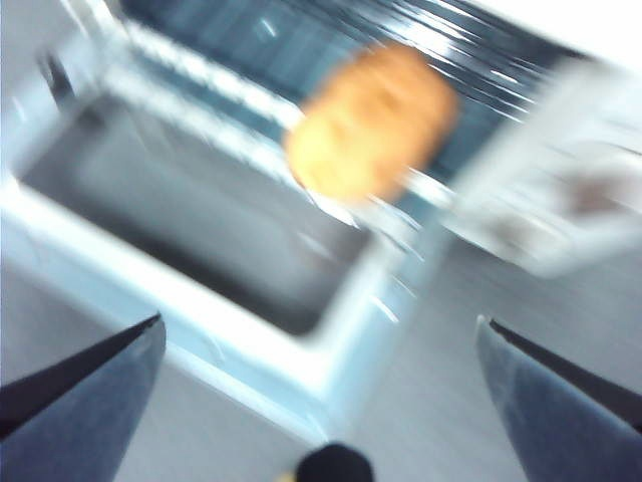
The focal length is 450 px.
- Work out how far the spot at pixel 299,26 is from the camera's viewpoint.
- approx. 331 mm
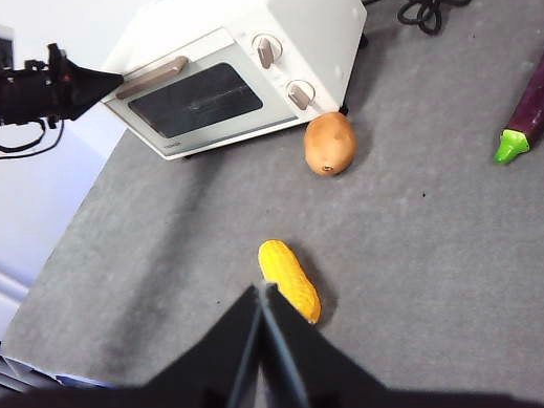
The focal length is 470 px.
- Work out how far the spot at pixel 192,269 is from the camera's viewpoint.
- approx. 662 mm
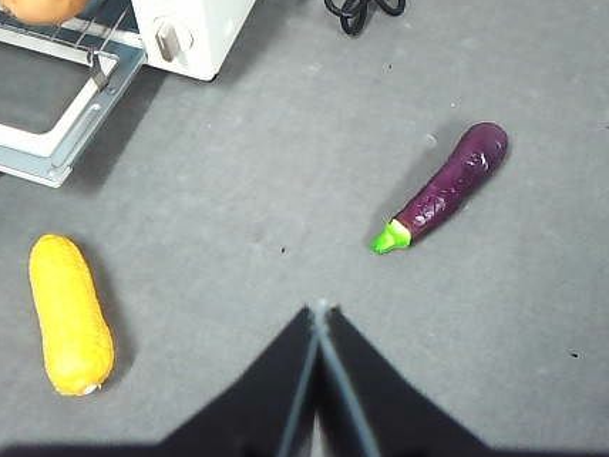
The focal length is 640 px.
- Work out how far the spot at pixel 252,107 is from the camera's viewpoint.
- approx. 620 mm
